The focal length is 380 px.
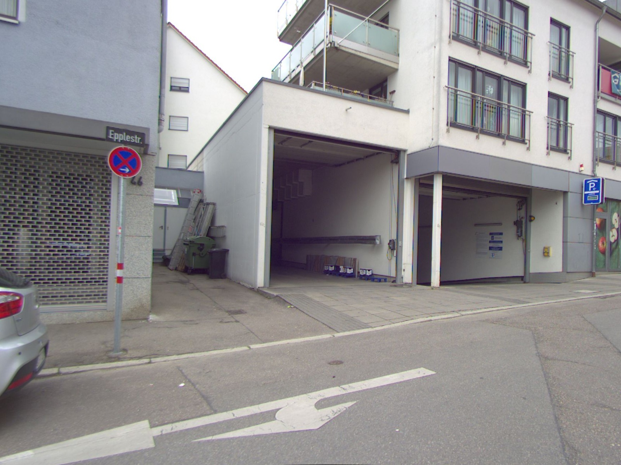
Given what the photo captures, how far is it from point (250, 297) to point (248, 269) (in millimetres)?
1940

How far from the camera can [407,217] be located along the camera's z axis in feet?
43.7

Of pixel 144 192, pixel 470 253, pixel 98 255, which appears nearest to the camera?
pixel 144 192

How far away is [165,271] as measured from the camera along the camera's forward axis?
1542cm

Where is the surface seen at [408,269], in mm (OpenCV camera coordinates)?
(3457, 1262, 13310)

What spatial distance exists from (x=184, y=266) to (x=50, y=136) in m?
10.1

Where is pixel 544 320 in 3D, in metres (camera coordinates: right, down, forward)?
(4.44, 1.60, 7.02)

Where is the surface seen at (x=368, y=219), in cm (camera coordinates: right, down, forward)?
(231, -52, 1516)

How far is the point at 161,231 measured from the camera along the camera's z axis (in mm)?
18967

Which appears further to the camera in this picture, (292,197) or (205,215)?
(292,197)

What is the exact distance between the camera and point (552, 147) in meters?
14.7

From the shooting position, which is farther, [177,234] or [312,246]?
[312,246]

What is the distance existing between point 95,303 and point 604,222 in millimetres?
19234

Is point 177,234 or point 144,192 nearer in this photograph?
point 144,192

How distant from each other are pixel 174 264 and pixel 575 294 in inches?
582

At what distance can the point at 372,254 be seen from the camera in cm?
1487

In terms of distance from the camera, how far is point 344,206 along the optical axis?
16.9 m

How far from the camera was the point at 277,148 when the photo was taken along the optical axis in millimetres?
14943

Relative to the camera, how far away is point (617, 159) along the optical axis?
16.9 m

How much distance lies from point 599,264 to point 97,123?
1895 cm

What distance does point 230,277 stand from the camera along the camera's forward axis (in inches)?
529

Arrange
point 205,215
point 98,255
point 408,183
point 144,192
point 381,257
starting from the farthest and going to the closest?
point 205,215
point 381,257
point 408,183
point 98,255
point 144,192

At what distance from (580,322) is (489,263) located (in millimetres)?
11854
